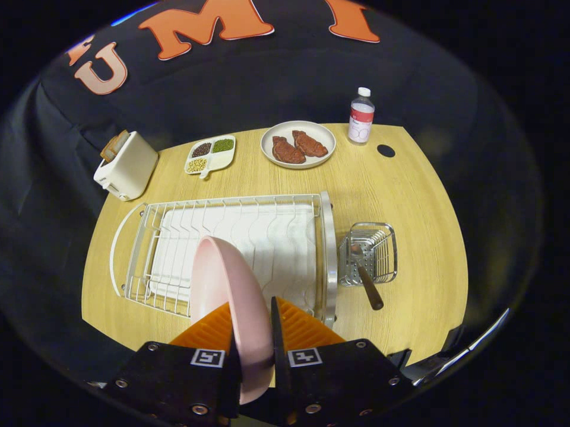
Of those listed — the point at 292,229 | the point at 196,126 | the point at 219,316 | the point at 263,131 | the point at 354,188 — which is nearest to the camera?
the point at 219,316

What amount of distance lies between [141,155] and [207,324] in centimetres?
59.9

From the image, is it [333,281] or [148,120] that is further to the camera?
[148,120]

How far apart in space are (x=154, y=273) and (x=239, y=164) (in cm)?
37.2

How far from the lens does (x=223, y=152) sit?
491 millimetres

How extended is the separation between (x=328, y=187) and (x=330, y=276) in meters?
0.254

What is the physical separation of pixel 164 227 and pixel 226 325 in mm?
397

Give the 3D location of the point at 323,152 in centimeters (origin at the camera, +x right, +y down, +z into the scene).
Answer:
(9.7, -17.1, 44.8)

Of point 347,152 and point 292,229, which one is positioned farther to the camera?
point 347,152

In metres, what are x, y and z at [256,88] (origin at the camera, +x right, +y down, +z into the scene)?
(-0.065, -0.433, 0.462)

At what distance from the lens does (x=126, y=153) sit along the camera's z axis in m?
0.384

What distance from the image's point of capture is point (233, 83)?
441 mm

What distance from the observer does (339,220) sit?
1.224 feet

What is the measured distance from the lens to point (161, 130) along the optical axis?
606 mm

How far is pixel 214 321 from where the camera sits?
0.308ft

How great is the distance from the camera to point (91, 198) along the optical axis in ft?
1.978

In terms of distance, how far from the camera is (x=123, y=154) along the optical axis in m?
0.369

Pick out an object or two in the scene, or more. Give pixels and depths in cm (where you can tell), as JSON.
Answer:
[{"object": "white toaster", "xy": [126, 166], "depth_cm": 38.5}, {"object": "spoon", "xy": [366, 278], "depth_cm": 22.6}, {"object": "small bottle", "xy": [360, 117], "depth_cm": 38.3}, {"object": "small wire basket", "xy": [369, 251]}, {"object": "white wire dish rack", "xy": [233, 237]}, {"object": "pink plate", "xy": [225, 284]}]
